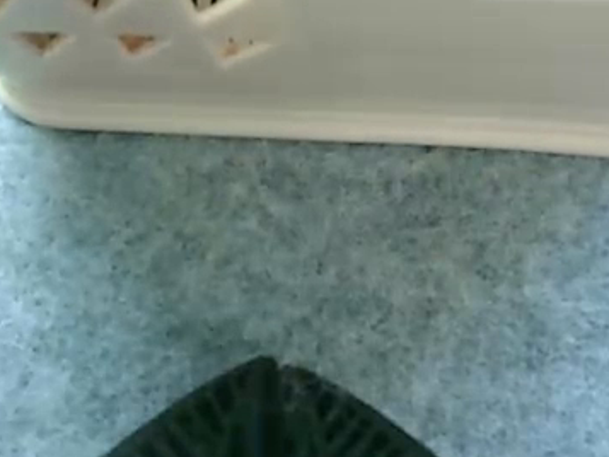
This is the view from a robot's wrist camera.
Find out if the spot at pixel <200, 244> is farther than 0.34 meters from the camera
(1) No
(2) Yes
(1) No
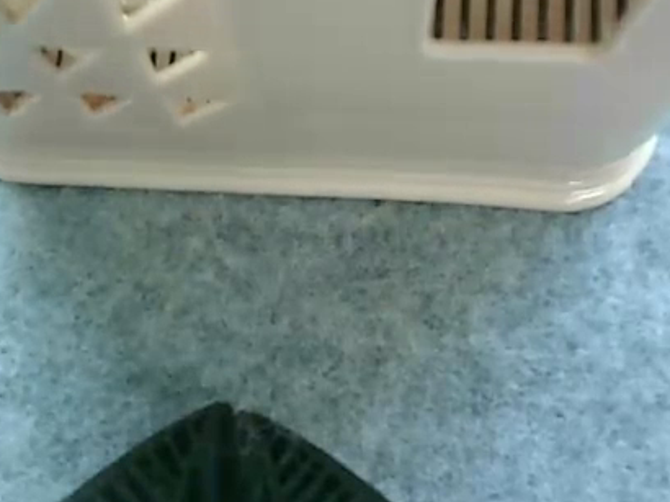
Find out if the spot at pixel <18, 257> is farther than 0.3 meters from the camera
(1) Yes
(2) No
(2) No
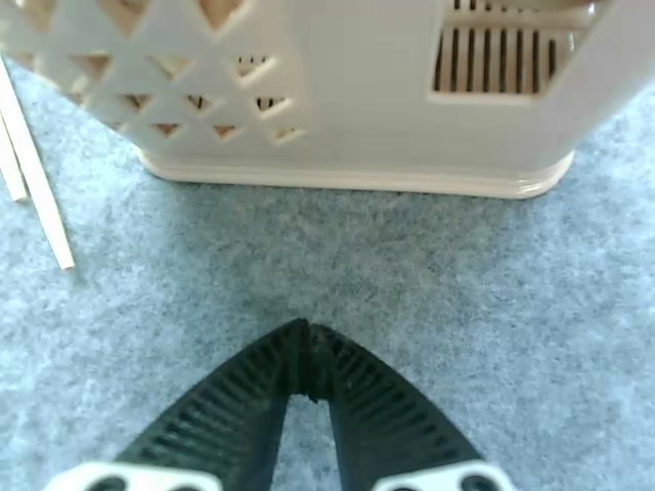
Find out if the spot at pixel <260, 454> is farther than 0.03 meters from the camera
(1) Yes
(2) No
(1) Yes
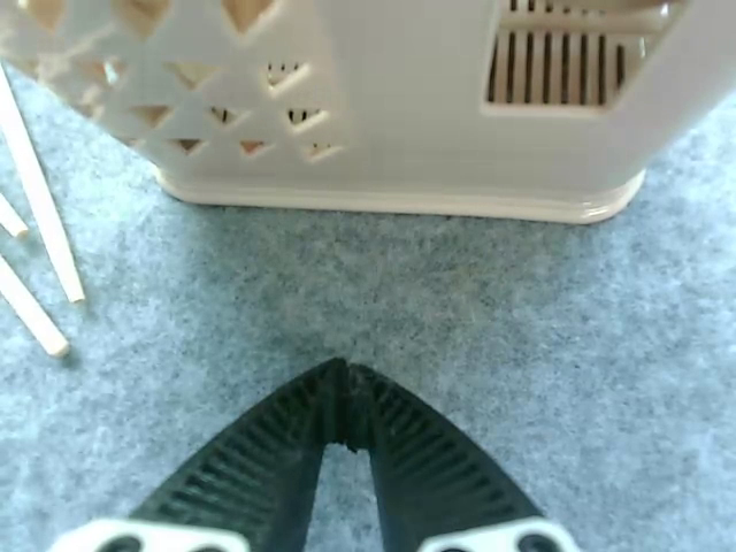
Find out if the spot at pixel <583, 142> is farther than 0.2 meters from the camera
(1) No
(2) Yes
(1) No
